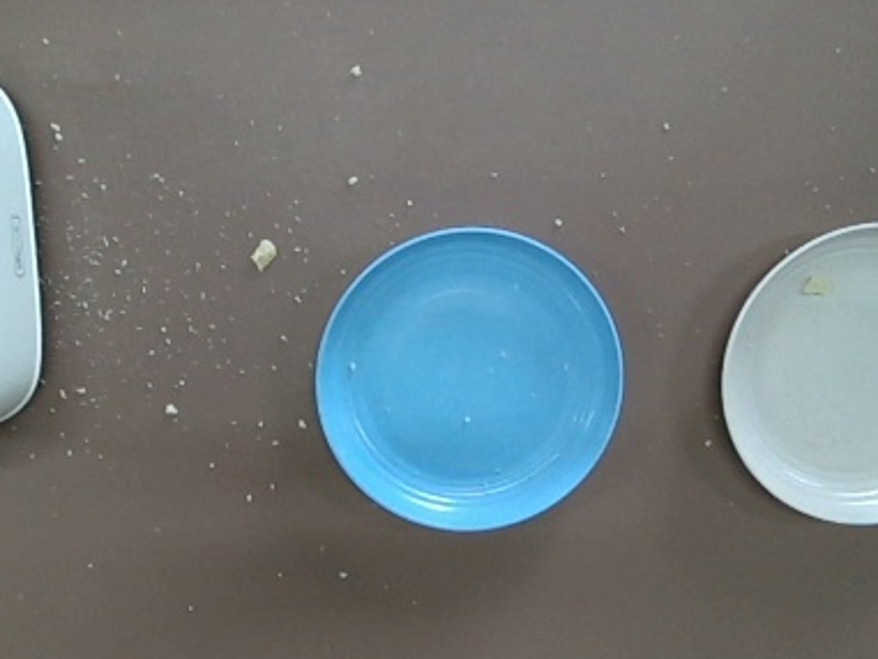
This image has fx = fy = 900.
Looking at this photo, what's the depth of the blue plate?
1: 0.59 metres
2: 2.55 metres
3: 0.28 metres
4: 1.22 metres
1
Ignore everything else; how wide is the blue plate?
1: 0.31 metres
2: 0.19 metres
3: 0.50 metres
2
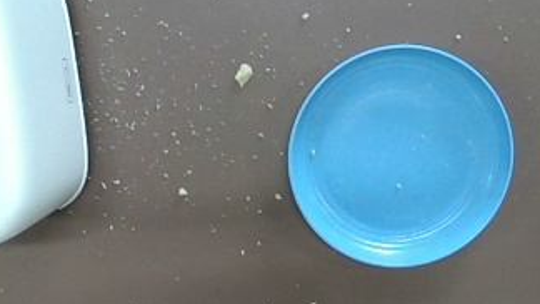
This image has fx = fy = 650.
Looking at this photo, what's the depth of the blue plate?
1: 0.31 metres
2: 0.58 metres
2
